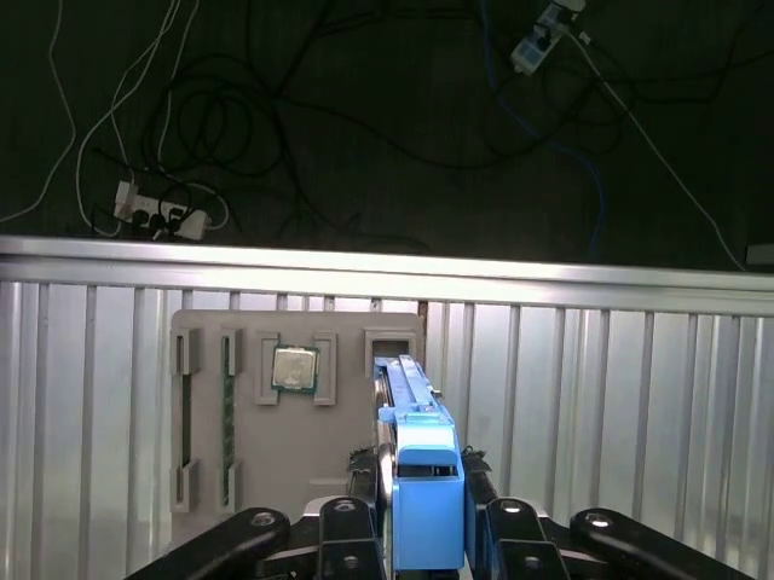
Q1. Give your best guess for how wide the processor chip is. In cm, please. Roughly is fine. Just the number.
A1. 3

